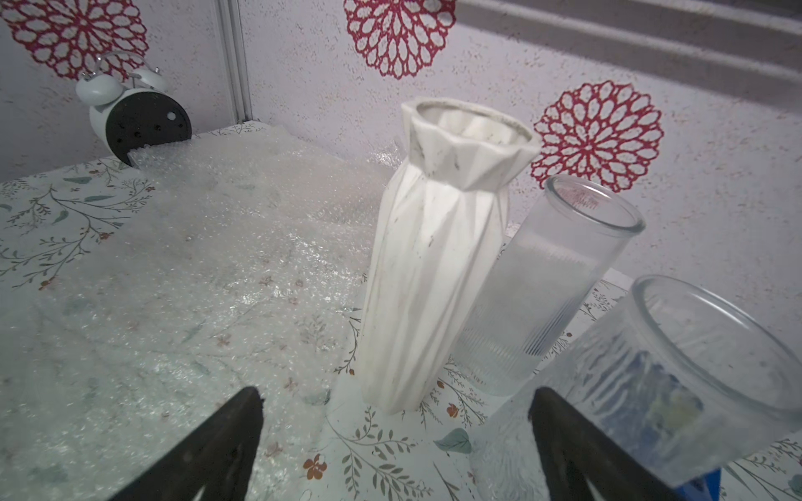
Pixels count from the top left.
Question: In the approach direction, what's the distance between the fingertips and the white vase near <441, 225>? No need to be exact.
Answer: 6 centimetres

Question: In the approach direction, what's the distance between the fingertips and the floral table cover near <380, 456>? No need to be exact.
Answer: 8 centimetres

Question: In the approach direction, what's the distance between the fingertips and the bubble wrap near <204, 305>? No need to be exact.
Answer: 19 centimetres

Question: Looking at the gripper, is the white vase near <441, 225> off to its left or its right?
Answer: right

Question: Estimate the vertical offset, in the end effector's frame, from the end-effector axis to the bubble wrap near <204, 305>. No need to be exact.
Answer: 11 centimetres down

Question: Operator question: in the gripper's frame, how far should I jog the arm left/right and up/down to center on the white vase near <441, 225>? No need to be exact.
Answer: 2 centimetres right; 4 centimetres up

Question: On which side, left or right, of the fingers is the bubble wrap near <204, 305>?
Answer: left

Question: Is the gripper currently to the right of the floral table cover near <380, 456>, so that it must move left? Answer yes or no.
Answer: yes

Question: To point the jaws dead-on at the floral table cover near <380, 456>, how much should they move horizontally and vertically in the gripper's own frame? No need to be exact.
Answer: 2 centimetres left; 17 centimetres down

